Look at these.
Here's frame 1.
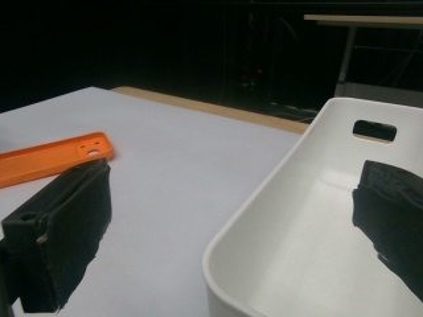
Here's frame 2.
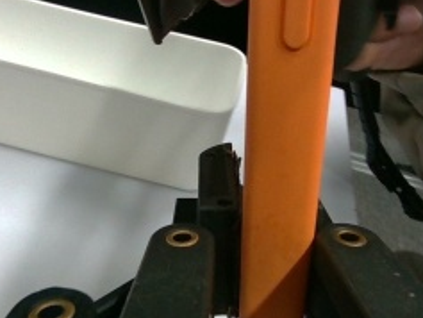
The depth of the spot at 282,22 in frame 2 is 0.064 m.
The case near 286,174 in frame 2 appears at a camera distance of 0.071 m.
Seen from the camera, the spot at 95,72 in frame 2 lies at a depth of 0.358 m.
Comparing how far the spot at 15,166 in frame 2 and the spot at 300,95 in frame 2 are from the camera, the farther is the spot at 15,166 in frame 2.
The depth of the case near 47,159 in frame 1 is 0.380 m.
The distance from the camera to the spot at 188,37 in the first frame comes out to 1.524 m.
